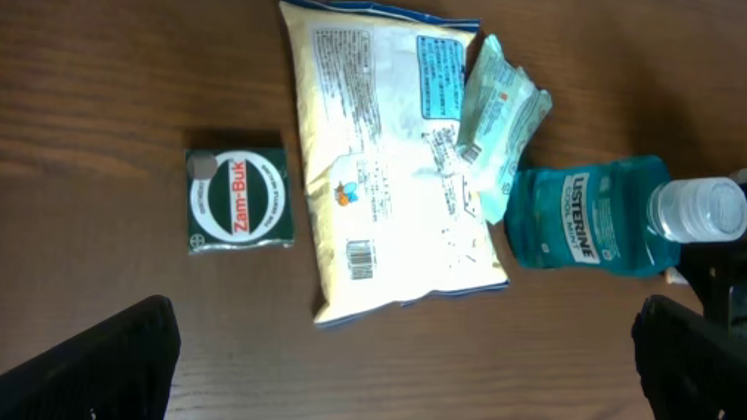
What width must the gripper clear to close on the green Zam-Buk box?
Answer: 5.8 centimeters.
check: width of the blue Listerine bottle < 10 centimeters?
Answer: Yep.
Camera distance of the green Zam-Buk box?
Answer: 29.3 centimeters.
camera to the blue Listerine bottle distance pls
Answer: 28.9 centimeters.
